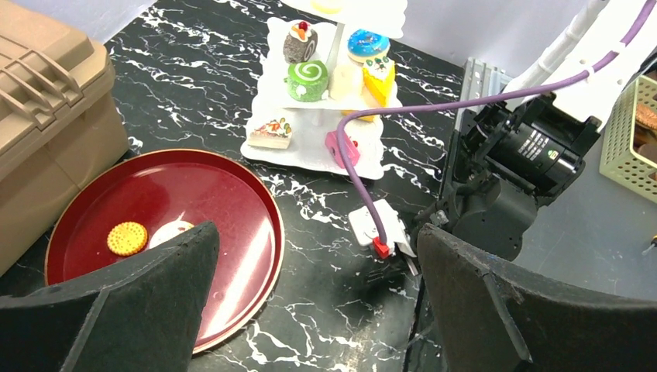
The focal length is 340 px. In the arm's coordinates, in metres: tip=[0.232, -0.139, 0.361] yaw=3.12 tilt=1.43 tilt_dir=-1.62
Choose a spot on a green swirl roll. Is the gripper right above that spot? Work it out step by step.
Green swirl roll: at (308, 77)
Spot straight below the gripper: (269, 338)
Gap right in the image ≈ 0.019 m
Gap up in the image ≈ 0.310 m
Image right, in the arm's axes = (cos(yaw), sin(yaw)) = (cos(3.12), sin(3.12)) = (-1.000, 0.022)
Image up, in the arm's axes = (-sin(yaw), cos(yaw)) = (-0.022, -1.000)
Move = gap right · image right + gap up · image up = 0.019 · (-1.000, 0.022) + 0.310 · (-0.022, -1.000) = (-0.026, -0.310) m
Goal = tip + move = (0.232, -0.139) + (-0.026, -0.310) = (0.206, -0.449) m
Length of the move = √((-0.026)² + (-0.310)²) = 0.311 m
Lined up (within 0.02 m)? 0.311 ≥ 0.02, so no
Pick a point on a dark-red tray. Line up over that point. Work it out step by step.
Dark-red tray: at (232, 194)
Spot straight below the gripper: (269, 338)
Gap right in the image ≈ -0.075 m
Gap up in the image ≈ 0.208 m
Image right, in the arm's axes = (cos(yaw), sin(yaw)) = (cos(3.12), sin(3.12)) = (-1.000, 0.022)
Image up, in the arm's axes = (-sin(yaw), cos(yaw)) = (-0.022, -1.000)
Move = gap right · image right + gap up · image up = -0.075 · (-1.000, 0.022) + 0.208 · (-0.022, -1.000) = (0.070, -0.210) m
Goal = tip + move = (0.232, -0.139) + (0.070, -0.210) = (0.302, -0.349) m
Length of the move = √(0.070² + (-0.210)²) = 0.221 m
Lined up before moving (within 0.02 m)? 0.221 ≥ 0.02, so no
